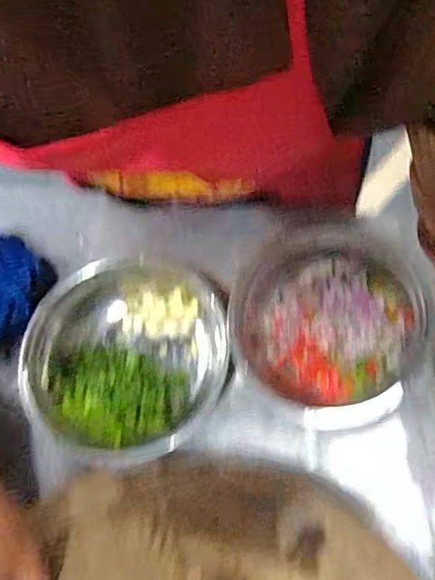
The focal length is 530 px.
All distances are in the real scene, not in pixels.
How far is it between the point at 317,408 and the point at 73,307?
0.256m

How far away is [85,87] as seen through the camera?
26.2 cm

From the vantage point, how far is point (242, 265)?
21.19 inches

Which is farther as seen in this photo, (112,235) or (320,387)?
(112,235)

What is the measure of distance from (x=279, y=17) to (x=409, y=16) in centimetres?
5.3

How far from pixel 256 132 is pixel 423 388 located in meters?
0.305

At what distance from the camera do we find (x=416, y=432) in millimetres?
472

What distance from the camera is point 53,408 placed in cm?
51.7

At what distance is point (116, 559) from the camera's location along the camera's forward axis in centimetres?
45.1

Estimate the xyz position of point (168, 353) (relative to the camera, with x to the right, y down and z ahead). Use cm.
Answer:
(-4.1, 6.1, 54.6)

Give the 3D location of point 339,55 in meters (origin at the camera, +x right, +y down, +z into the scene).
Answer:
(0.056, -0.105, 0.230)

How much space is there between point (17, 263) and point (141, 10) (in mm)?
406

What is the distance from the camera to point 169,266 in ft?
1.819

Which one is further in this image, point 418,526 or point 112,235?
point 112,235

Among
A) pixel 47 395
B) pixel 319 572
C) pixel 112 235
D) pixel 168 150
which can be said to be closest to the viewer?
pixel 168 150

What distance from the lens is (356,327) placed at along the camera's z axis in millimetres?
498

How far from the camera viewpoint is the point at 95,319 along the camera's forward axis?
55.8 centimetres

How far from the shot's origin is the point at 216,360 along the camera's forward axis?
0.501 meters

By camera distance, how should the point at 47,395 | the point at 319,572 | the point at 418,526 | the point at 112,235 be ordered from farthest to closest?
1. the point at 112,235
2. the point at 47,395
3. the point at 418,526
4. the point at 319,572

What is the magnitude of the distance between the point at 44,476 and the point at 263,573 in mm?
227

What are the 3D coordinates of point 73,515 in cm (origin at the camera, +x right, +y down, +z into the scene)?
(-10.8, 18.1, 46.6)

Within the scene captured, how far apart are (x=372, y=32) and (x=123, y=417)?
0.397 metres
